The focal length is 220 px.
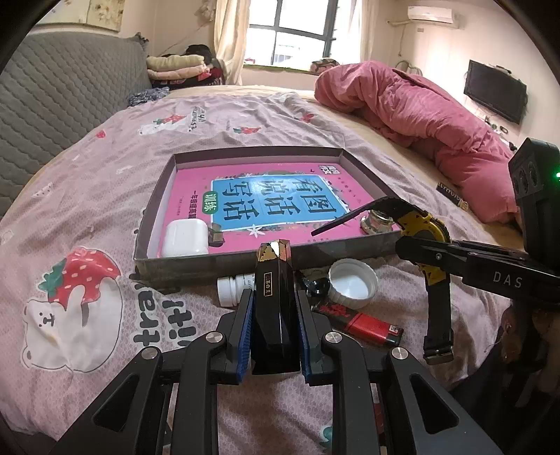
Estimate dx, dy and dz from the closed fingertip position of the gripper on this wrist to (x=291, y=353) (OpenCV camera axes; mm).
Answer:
(7, 18, -40)

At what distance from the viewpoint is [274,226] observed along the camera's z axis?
23.2 centimetres

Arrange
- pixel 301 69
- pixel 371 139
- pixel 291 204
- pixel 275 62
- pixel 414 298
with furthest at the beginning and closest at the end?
pixel 275 62, pixel 301 69, pixel 371 139, pixel 291 204, pixel 414 298

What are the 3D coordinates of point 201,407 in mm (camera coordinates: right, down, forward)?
(-21, 46, 44)

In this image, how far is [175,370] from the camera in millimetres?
62

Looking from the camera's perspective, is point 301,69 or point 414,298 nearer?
point 414,298

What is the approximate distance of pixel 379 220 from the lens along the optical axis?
22.1cm

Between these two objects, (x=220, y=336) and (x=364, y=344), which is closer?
(x=220, y=336)

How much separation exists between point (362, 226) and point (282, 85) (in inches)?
116.21

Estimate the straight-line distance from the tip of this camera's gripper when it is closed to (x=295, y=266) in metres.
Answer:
0.07

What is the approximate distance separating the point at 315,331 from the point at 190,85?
1.97 m

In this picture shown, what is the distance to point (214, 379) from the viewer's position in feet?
0.21

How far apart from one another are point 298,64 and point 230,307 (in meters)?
3.48

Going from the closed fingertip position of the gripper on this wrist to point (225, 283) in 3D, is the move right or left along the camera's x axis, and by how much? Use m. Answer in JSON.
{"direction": "left", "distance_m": 0.040}

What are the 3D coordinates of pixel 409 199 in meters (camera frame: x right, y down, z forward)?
(0.244, -0.075, 0.339)

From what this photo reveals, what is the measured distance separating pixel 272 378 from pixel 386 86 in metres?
0.98

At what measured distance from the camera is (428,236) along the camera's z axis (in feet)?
0.45

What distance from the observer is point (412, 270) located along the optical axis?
0.707 ft

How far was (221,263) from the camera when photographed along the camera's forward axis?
16.7cm

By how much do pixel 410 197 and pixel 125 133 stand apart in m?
0.72

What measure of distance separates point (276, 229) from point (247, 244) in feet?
0.12

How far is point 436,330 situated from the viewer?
11.1cm

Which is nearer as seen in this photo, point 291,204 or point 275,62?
point 291,204

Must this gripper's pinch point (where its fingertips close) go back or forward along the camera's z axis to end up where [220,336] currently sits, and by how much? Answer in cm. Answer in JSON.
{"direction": "back", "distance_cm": 5.2}

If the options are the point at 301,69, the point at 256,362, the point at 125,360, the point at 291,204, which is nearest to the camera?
the point at 256,362

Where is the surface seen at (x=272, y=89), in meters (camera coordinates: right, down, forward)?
(-0.029, -1.055, 1.250)

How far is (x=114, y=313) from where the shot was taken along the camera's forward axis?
13.4 cm
